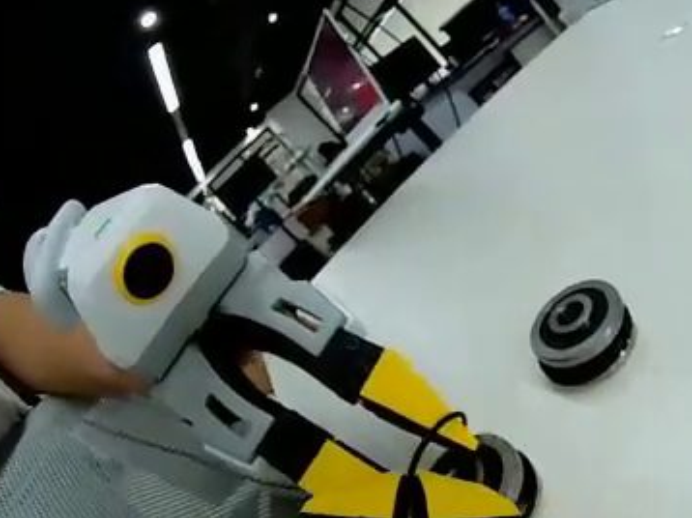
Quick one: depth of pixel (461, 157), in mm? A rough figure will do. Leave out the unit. 574
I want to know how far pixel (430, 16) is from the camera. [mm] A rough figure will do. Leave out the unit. 3649
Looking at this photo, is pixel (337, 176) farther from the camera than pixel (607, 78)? yep
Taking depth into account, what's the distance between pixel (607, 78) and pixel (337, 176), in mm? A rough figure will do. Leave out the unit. 495
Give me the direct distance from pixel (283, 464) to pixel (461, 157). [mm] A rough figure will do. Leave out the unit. 529
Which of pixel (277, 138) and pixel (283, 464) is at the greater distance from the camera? pixel (277, 138)
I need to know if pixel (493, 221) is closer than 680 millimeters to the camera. yep
